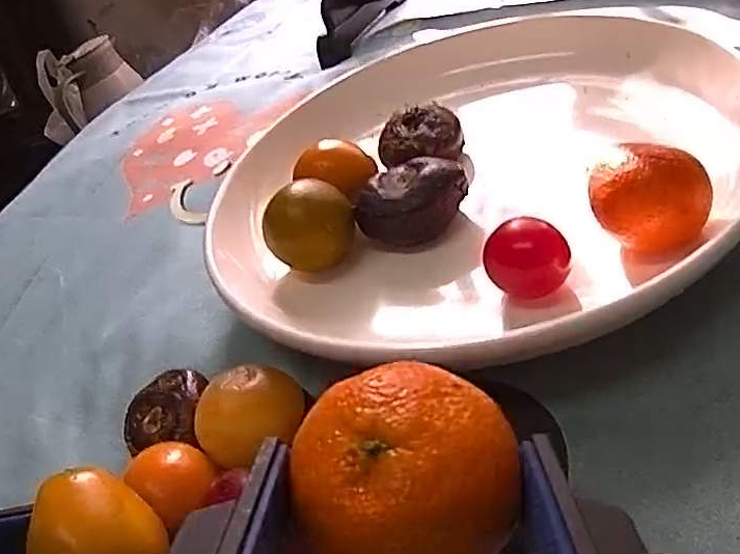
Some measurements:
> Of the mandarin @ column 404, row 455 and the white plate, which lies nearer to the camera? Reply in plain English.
The mandarin is nearer the lens.
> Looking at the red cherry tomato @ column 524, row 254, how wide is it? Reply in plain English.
0.029 m
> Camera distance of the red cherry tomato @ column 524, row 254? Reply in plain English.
That's 0.206 m.
